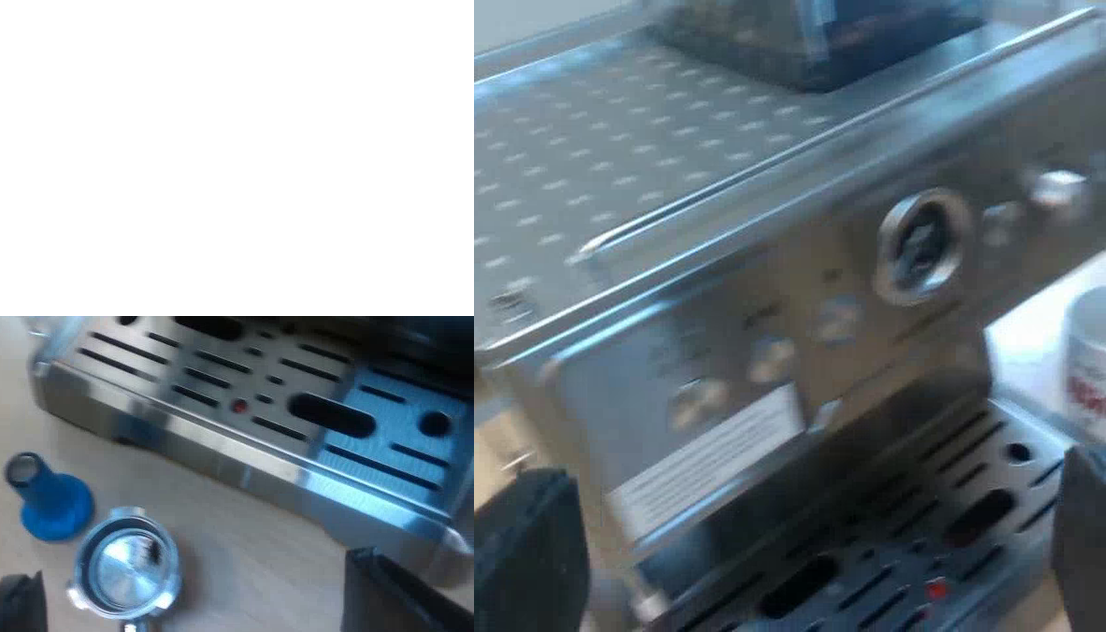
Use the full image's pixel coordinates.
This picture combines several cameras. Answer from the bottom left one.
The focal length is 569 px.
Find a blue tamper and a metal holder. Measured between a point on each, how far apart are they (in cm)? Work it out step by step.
Blue tamper: at (49, 501), depth ≈ 37.4 cm
Metal holder: at (123, 571), depth ≈ 33.7 cm
Offset in the image plane ≈ 6.6 cm
Depth offset = 37.4 - 33.7 = 3.7 cm
Total distance = sqrt(offset in the image plane^2 + depth offset^2) = sqrt(6.6^2 + 3.7^2) = 7.6 cm
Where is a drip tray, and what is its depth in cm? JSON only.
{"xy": [269, 417], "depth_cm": 35.7}
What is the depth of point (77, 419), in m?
0.418
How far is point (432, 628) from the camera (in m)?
0.079
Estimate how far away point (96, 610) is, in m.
0.306
